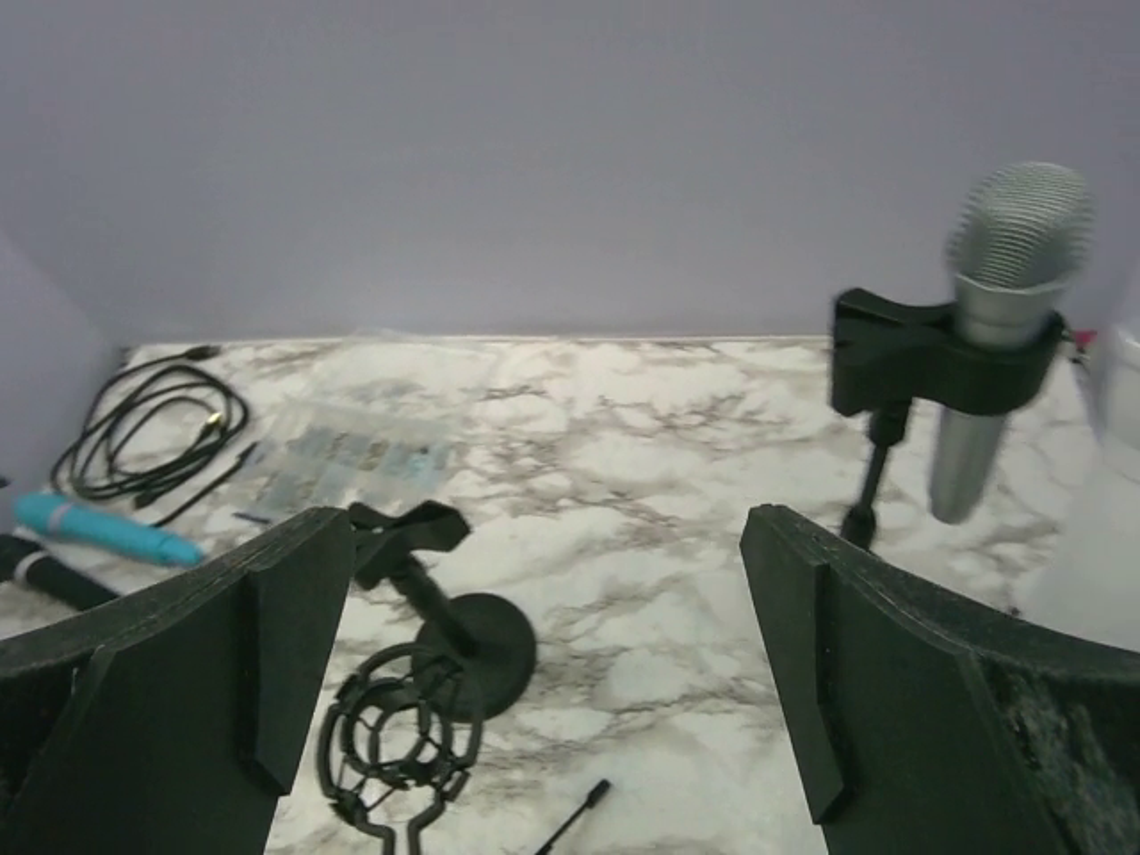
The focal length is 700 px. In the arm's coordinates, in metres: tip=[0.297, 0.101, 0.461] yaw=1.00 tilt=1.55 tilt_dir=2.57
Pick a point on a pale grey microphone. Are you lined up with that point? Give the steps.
Pale grey microphone: at (1019, 241)
Going straight down, the gripper lands at: (672, 847)
Error right in the image ≈ 0.164 m
Error up in the image ≈ 0.133 m
Image right, in the arm's axes = (cos(yaw), sin(yaw)) = (cos(1.00), sin(1.00)) = (0.540, 0.841)
Image up, in the arm's axes = (-sin(yaw), cos(yaw)) = (-0.841, 0.540)
Move = error right × image right + error up × image up = 0.164 × (0.540, 0.841) + 0.133 × (-0.841, 0.540) = (-0.023, 0.210) m
Goal = tip + move = (0.297, 0.101) + (-0.023, 0.210) = (0.274, 0.311) m
Distance to move = √((-0.023)² + 0.210²) = 0.211 m
Lined up (within 0.02 m)? 0.211 ≥ 0.02, so no
